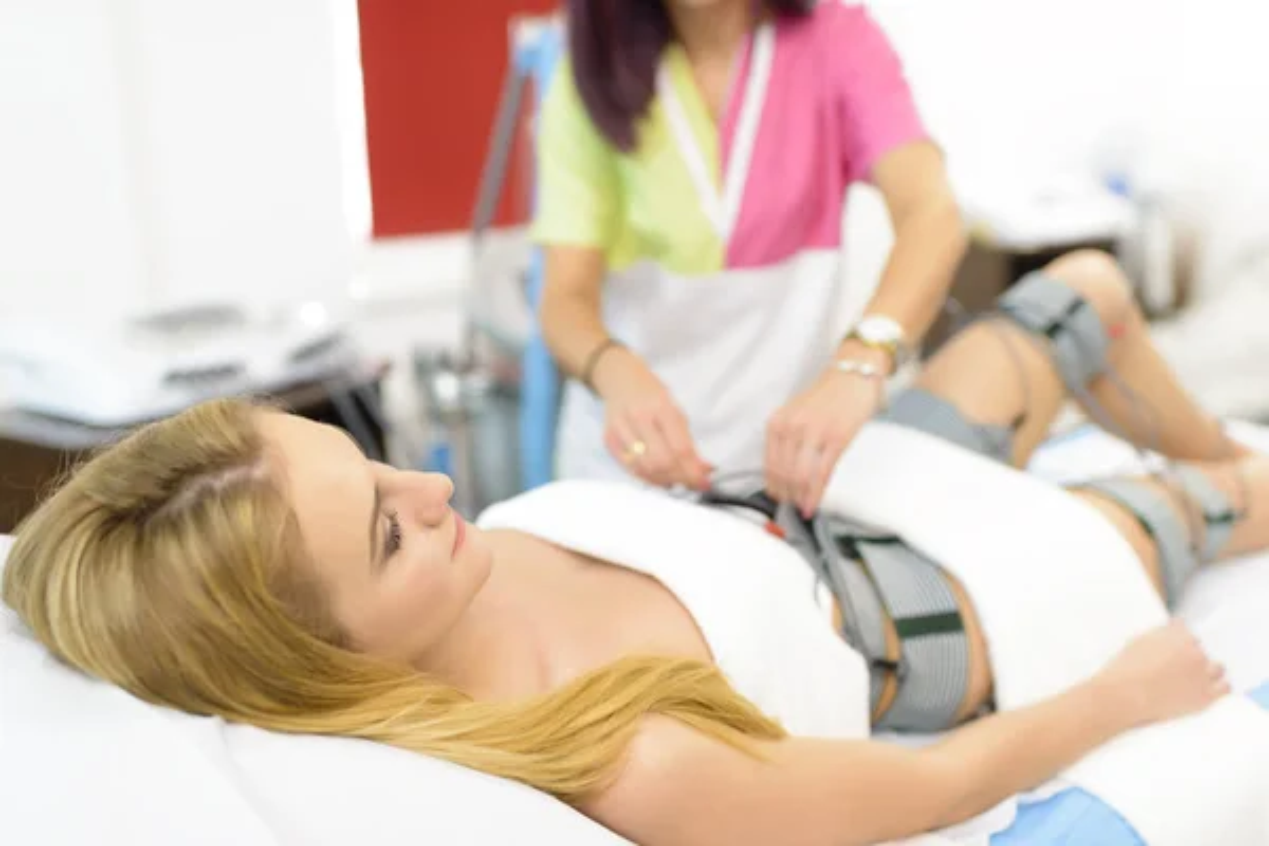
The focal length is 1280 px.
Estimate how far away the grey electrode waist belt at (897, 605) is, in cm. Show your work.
Opposite edges: (853, 523), (918, 734)
True size ~ 19.9 cm
Apparent size = sqrt((918 - 853)**2 + (734 - 523)**2) = 221 px
Distance = focal length * true size / apparent size = 1280 * 19.9 / 221 = 115.3 cm
